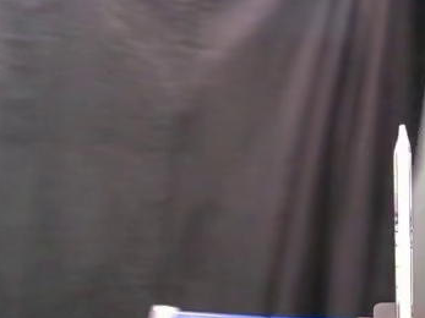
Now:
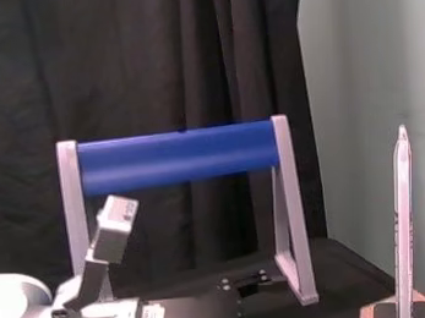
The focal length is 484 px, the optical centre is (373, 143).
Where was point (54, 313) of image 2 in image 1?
out of view
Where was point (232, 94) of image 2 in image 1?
[331, 256]
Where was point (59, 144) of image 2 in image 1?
[159, 310]
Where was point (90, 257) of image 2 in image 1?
out of view
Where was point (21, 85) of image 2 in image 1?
[152, 201]
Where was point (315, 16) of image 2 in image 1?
out of view
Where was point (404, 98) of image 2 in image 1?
out of view
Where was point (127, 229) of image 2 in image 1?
out of view
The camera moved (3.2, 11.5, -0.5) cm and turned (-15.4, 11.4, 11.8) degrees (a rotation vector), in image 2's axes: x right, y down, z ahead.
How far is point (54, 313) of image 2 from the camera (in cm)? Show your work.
Match in image 1: out of view, so can't triangulate
Depth by eye ≈ 42.2 cm
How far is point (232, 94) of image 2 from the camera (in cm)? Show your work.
Match in image 1: (331, 256)
Lens distortion: small
Without the rotation = (331, 256) rotated by (15.4, -11.4, -11.8) degrees = (245, 142)
Shift in y = 142 − 94 = 48 px
Pixels from centre = 142 − 143 = -1 px
Depth = (focal length × move down − pixels from centre × move ahead) / shift = (484 × 11.5 − (-1) × (-0.5)) / 48 = (5566 − 0.5) / 48 = 5565.5 / 48 = 115.9 cm
